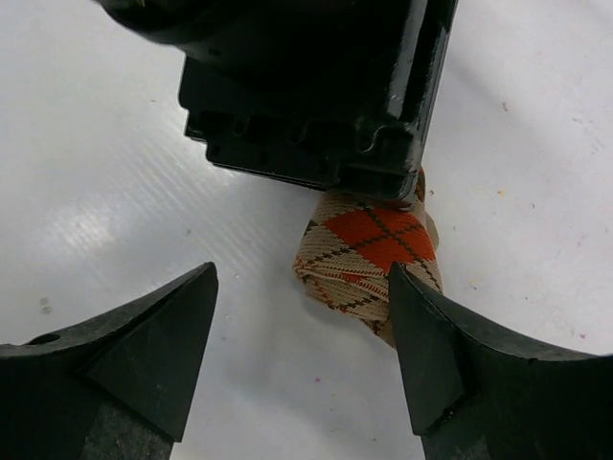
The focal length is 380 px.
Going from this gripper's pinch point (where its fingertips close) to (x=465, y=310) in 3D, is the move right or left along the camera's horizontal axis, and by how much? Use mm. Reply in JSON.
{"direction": "right", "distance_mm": 45}

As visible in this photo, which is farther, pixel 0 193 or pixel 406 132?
pixel 0 193

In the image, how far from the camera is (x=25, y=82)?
0.704 feet

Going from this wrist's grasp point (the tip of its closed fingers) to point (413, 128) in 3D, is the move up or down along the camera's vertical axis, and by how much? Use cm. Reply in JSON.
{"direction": "up", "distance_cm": 4.5}

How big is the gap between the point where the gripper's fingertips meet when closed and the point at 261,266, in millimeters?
67

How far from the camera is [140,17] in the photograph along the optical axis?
0.226 feet

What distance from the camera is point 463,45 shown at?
240mm

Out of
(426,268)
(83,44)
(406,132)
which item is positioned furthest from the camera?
(83,44)

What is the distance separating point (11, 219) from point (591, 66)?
1.201ft

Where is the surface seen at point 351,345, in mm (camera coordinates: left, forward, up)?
(-21, 209, -65)

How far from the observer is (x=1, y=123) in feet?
0.690

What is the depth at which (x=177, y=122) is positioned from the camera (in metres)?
0.218

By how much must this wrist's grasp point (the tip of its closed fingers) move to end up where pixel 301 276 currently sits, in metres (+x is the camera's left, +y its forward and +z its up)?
(0.001, 0.026, -0.004)

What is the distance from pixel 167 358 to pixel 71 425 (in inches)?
1.44

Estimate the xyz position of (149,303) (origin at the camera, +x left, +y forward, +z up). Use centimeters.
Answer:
(4.5, 10.2, -2.0)

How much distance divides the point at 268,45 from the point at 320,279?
10.7cm

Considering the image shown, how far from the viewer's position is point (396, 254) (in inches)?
6.38

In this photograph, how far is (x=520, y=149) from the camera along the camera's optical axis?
23.4 cm

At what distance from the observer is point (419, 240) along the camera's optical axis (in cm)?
16.9

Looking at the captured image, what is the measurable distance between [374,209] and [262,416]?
0.127 meters

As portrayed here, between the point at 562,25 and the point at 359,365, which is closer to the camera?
the point at 359,365

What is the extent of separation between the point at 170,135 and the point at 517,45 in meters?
0.227

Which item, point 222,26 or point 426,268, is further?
point 426,268

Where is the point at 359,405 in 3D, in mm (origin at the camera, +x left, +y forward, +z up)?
(-25, 205, -97)

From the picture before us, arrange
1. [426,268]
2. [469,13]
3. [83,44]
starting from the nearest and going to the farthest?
[426,268] → [83,44] → [469,13]

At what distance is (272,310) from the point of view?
20.8 cm
